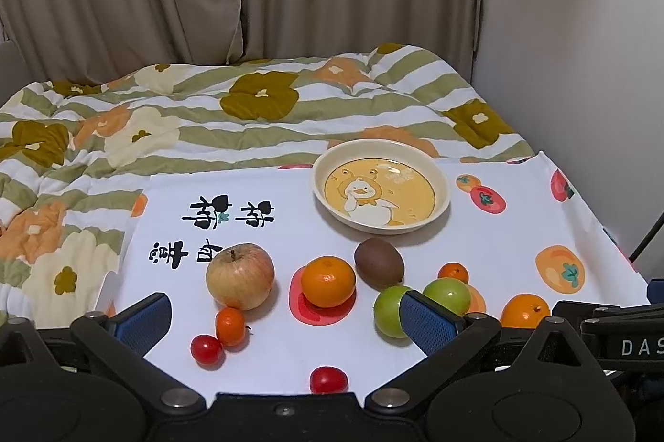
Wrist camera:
If the column index for the cherry tomato at pixel column 206, row 349 were accidentally copied from the orange at pixel column 328, row 278, would it be too small or too large, with columns numbered left to right? Answer: Too large.
Of the two ends of the x-interval covering the cherry tomato at pixel column 206, row 349 and the orange at pixel column 328, row 278, which, left or right, is set by the orange at pixel column 328, row 278? Answer: Right.
If the image is read out row by row starting from the top, is the orange at pixel column 328, row 278 reached after the cherry tomato at pixel column 206, row 349? Answer: No.
Suppose the right arm holds the cherry tomato at pixel column 206, row 349 and the left arm holds the orange at pixel column 328, row 278, each across its width. Which arm has its fingers farther apart, right arm or left arm? Answer: Left arm.
